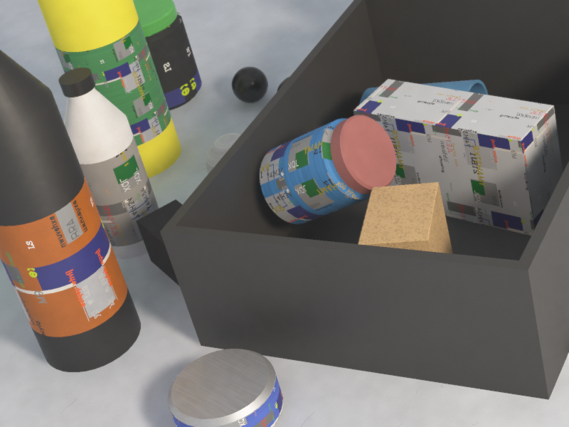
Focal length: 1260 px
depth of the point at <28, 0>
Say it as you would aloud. one hundred seventy-nine centimetres
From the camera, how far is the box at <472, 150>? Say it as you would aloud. one hundred five centimetres
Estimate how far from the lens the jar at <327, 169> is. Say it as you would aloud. one hundred two centimetres
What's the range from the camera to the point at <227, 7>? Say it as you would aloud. one hundred sixty-one centimetres
